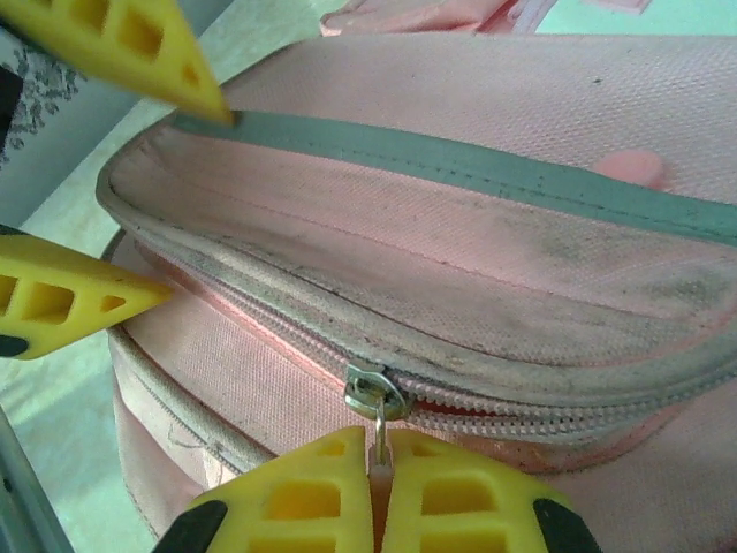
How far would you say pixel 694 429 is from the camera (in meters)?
0.093

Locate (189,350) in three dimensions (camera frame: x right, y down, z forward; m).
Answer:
(-0.053, 0.020, 0.132)

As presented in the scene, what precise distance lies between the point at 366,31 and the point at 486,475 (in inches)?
9.16

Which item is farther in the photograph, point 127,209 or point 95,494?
point 95,494

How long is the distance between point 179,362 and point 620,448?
115 millimetres

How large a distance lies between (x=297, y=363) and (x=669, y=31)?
0.174m

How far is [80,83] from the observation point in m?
0.566

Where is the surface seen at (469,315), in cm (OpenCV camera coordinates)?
(2.0, 0.7, 9.2)

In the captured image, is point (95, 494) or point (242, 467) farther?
point (95, 494)

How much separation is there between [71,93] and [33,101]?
0.043m

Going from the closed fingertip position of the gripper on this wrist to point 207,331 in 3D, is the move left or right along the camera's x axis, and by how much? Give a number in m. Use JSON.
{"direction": "left", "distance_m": 0.048}

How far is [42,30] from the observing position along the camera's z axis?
11.8cm

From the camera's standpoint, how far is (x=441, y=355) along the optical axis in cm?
8.7

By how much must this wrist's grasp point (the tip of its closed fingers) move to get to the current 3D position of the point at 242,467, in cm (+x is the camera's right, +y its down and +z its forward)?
(-3.2, 1.1, 1.9)

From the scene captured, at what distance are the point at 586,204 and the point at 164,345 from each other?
0.404 ft

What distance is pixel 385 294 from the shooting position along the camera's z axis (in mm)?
100

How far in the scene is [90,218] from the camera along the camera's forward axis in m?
0.460

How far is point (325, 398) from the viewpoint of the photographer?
10.8cm

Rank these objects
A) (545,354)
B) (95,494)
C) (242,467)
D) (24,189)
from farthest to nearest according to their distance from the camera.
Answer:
(24,189) → (95,494) → (242,467) → (545,354)

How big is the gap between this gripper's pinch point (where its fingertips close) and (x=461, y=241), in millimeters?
51

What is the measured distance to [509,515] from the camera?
0.197 ft

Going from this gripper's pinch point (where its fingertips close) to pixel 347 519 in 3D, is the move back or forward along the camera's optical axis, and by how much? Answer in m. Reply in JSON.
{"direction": "back", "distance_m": 0.034}

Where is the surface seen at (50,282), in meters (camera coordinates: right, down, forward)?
(-0.083, 0.000, 0.117)

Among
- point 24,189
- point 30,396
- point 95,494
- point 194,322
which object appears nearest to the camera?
point 194,322

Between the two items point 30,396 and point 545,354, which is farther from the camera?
point 30,396

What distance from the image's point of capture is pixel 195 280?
13.7 cm

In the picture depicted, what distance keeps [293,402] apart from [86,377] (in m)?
0.301
